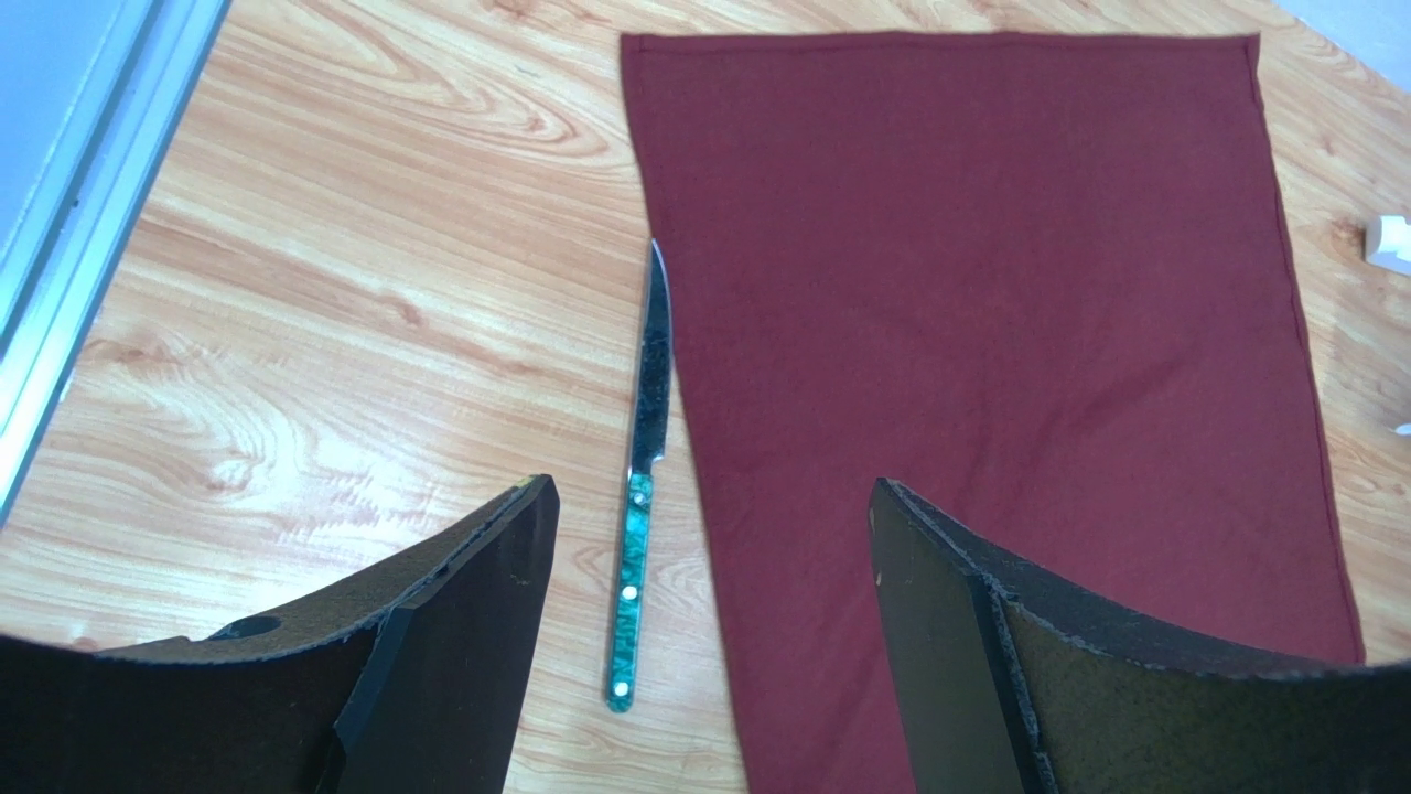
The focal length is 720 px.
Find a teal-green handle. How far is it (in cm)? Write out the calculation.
Pixel: (639, 481)
Edges: (618, 712), (640, 472)
Size in pixels = √((640 − 618)² + (712 − 472)²) = 241 px
Real size ≈ 11.8 cm
Distance from the camera = focal length × real size / size in pixels = 720 × 11.8 / 241 = 35.3 cm
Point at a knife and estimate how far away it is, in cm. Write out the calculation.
Pixel: (654, 360)
Edges: (619, 712), (665, 271)
Size in pixels = √((665 − 619)² + (712 − 271)²) = 443 px
Real size ≈ 22.4 cm
Distance from the camera = focal length × real size / size in pixels = 720 × 22.4 / 443 = 36.4 cm
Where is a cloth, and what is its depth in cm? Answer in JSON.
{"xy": [967, 213], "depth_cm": 44.0}
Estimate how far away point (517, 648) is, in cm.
11.9
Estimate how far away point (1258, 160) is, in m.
0.528
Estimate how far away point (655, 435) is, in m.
0.366
